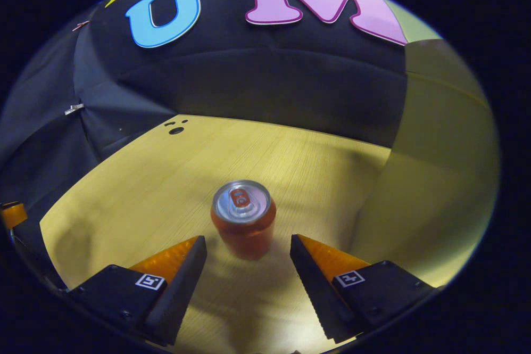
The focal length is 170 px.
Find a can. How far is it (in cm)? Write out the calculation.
Position in the image: (243, 206)
Edges: (210, 214), (273, 223)
Size in the image = √((273 - 210)² + (223 - 214)²) = 64 px
Actual size ≈ 5.5 cm
Distance = focal length · actual size / size in the image = 170 · 5.5 / 64 = 14.6 cm
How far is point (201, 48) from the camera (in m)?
0.323
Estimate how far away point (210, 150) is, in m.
0.423
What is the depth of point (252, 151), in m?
0.400
